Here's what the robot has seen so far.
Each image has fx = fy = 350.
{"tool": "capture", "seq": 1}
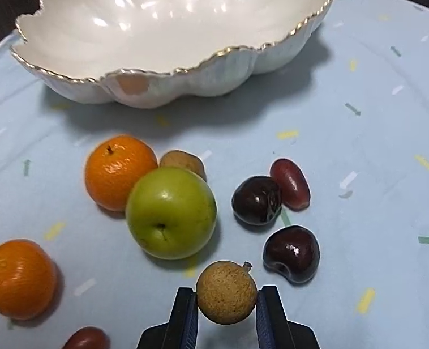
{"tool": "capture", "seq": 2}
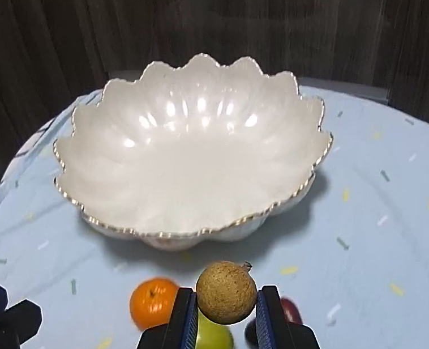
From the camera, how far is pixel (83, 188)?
33.7cm.
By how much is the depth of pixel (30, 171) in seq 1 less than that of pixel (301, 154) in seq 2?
11.1cm.
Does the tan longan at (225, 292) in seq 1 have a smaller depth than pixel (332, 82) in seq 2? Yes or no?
Yes.
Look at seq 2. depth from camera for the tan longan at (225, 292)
11.0cm.
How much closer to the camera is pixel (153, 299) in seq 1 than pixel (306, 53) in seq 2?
41.2cm.
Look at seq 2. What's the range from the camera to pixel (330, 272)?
28.4cm.
